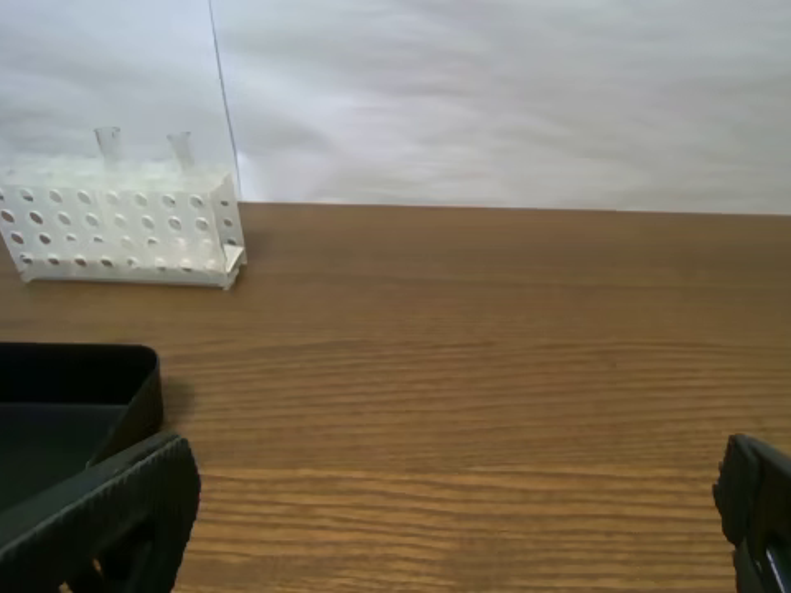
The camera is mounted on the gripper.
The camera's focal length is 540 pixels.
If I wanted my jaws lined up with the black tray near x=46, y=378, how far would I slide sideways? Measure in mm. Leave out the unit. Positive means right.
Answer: -260
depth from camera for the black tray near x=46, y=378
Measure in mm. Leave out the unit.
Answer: 323
